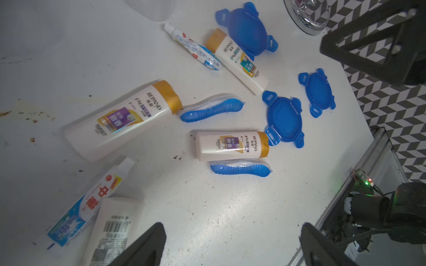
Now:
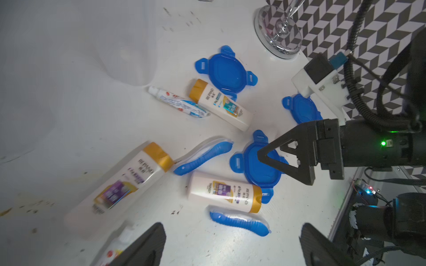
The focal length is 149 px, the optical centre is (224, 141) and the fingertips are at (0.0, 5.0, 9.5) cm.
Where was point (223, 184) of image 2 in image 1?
[230, 137]
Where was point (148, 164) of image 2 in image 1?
[156, 99]
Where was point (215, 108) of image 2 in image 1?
[231, 63]
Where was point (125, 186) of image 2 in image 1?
[130, 114]
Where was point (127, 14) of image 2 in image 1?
out of view
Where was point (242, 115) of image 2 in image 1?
[258, 77]
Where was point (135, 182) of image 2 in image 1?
[141, 113]
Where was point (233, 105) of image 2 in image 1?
[250, 64]
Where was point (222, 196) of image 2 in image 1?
[231, 149]
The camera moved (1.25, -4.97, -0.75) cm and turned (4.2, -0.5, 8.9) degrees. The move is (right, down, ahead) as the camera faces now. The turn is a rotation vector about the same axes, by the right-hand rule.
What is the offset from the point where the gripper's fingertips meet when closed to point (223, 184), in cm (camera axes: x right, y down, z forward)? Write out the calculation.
In image 1: (230, 137)
Lens distortion: small, but non-square pixels can throw off triangulation
Depth ~ 22.9 cm
Right of the camera ~ -0.2 cm
Down from the camera ~ 6.2 cm
Offset = (right, down, depth) - fingertips = (-0.2, 6.2, 22.9) - (0.0, 5.0, 9.5) = (-0.2, 1.2, 13.4) cm
Is that point where the fingertips would close? no
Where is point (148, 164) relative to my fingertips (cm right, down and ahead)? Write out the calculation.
In image 1: (156, 99)
Lens distortion: small, but non-square pixels can throw off triangulation
Depth ~ 19.3 cm
Right of the camera ~ -9.9 cm
Down from the camera ~ 2.8 cm
Offset = (right, down, depth) - fingertips = (-9.9, 2.8, 19.3) - (0.0, 5.0, 9.5) = (-9.9, -2.2, 9.8) cm
Is that point where the fingertips would close? no
